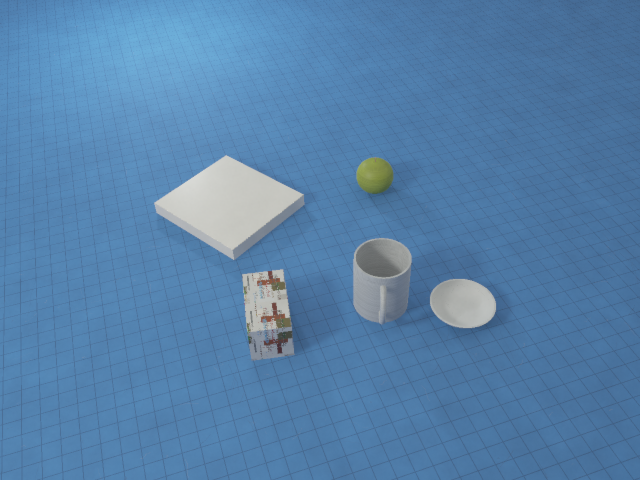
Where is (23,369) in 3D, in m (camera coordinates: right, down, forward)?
(-0.459, 0.200, 1.030)

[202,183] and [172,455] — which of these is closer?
[172,455]

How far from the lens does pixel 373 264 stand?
1.108 m

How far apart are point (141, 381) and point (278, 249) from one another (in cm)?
34.3

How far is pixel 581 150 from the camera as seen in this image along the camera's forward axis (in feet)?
4.602

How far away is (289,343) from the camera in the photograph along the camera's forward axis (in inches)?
39.91

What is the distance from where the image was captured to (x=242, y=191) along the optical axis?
1.292 m

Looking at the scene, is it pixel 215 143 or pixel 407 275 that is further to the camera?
pixel 215 143

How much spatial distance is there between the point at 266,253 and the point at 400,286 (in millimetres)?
284

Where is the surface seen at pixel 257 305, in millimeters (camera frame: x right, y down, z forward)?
(-96, 100, 1019)

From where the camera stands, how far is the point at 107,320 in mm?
1098

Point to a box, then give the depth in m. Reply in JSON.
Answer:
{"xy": [267, 315], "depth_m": 1.003}

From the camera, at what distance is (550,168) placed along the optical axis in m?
1.361

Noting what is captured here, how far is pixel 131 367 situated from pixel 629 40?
1.504 metres

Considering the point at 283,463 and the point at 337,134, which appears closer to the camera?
the point at 283,463

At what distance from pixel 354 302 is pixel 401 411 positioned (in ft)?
0.686

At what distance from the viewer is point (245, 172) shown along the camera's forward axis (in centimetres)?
133.6

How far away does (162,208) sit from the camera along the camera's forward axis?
126.5cm
